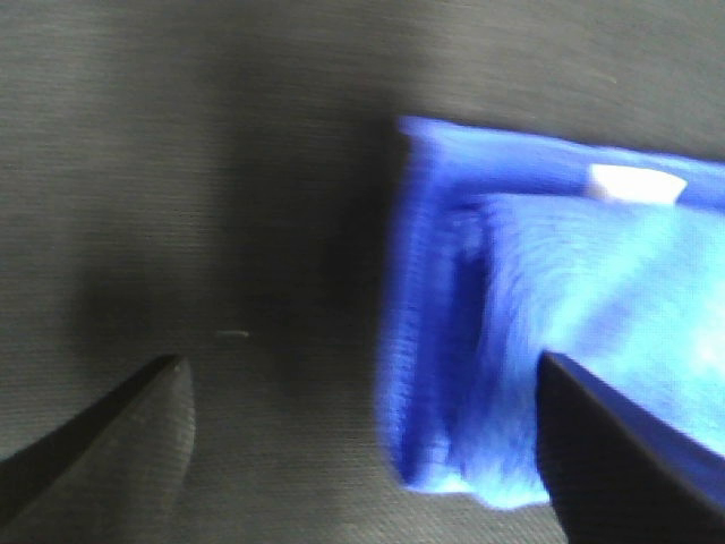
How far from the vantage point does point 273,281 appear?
0.147 metres

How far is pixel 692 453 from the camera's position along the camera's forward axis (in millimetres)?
80

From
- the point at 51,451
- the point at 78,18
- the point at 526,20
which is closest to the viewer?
the point at 51,451

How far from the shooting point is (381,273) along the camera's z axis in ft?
0.503

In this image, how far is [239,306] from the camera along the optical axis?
0.146m

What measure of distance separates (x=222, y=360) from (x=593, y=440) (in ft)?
0.301

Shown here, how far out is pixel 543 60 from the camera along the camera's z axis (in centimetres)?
15.5

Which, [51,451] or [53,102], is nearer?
[51,451]

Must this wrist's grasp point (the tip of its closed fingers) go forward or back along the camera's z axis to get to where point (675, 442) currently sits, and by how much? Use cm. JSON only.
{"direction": "back", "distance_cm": 3.8}

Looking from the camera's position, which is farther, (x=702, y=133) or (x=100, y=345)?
(x=702, y=133)

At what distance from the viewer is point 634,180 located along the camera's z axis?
163mm

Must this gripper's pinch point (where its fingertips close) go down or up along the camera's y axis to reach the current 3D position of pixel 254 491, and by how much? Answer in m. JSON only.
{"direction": "down", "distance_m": 0.035}

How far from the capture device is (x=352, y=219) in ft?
0.489

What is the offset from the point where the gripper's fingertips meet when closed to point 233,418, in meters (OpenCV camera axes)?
(-0.034, 0.014, 0.029)

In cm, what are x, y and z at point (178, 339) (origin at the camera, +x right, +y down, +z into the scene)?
(-4.6, 2.4, 14.3)

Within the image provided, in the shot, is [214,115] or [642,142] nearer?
[214,115]

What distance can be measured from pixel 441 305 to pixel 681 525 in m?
0.079

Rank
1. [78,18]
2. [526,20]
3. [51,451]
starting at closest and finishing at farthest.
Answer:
[51,451]
[78,18]
[526,20]

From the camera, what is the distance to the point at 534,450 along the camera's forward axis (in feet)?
0.393

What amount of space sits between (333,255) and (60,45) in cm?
8.0

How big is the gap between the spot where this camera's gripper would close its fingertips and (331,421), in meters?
0.040

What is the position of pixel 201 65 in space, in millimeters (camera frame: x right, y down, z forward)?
(-38, -44, 135)

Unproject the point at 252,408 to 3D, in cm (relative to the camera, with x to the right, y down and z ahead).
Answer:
(-2.9, 4.3, 15.1)

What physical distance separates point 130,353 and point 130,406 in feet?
0.172

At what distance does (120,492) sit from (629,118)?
0.157 meters

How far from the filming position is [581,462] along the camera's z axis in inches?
3.83

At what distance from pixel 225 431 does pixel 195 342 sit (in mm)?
26
